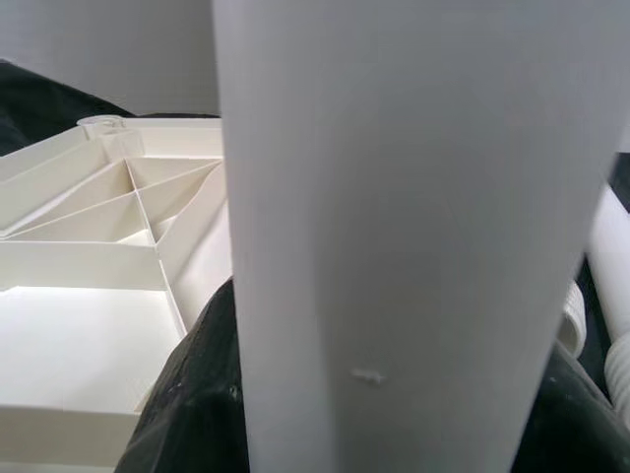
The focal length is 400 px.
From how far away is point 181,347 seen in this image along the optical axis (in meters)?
0.067

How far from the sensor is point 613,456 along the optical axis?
56 mm

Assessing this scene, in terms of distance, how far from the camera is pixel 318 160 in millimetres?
47

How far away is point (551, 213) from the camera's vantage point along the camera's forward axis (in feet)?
0.165

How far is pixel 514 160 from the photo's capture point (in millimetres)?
46

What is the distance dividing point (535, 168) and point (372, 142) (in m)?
0.020

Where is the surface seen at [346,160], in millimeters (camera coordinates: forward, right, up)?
(47, 4, 8)

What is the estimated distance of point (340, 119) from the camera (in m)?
0.045

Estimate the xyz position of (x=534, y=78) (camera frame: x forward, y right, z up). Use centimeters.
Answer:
(4.3, 2.4, 1.7)

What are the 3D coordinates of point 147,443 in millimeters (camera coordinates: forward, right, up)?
(55, -23, -29)

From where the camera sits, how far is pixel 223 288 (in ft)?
0.243

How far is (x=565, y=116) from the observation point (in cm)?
4.5

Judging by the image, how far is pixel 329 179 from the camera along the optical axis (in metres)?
0.048

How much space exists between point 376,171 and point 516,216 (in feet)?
0.061

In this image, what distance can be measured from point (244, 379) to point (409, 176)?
38mm
